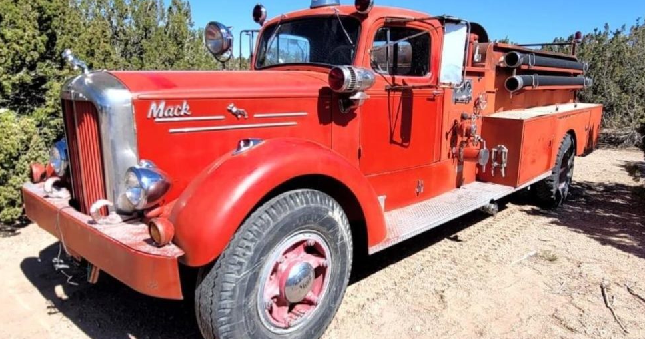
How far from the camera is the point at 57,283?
3556 millimetres

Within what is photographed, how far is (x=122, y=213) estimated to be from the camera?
8.20 feet

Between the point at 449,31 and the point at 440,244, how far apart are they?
1.98 metres

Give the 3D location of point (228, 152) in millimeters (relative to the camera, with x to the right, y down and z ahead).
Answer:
(-563, -102, 2728)

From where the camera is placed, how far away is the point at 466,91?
4.37 metres

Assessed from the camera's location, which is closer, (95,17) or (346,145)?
(346,145)

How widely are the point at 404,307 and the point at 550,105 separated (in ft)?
14.2

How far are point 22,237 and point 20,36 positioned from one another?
2130mm

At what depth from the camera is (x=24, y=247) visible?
166 inches

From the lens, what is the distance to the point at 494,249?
431 centimetres

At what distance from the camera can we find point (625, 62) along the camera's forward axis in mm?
11816

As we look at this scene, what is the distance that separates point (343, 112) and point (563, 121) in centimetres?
358

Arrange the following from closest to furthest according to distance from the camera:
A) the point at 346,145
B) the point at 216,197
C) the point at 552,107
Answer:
the point at 216,197 < the point at 346,145 < the point at 552,107

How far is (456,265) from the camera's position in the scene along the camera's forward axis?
3.94 meters

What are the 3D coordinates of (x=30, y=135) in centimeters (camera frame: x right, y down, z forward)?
(-300, -35, 464)

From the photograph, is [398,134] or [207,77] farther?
[398,134]

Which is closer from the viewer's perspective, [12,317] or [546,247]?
[12,317]

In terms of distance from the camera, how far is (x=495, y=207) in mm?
4582

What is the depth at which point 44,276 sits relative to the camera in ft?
12.0

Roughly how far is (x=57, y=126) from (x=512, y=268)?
511cm

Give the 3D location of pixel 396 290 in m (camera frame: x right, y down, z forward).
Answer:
(0.56, 0.93, 3.49)

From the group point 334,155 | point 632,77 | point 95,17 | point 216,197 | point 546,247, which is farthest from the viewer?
point 632,77

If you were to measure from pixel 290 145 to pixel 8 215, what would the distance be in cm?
348
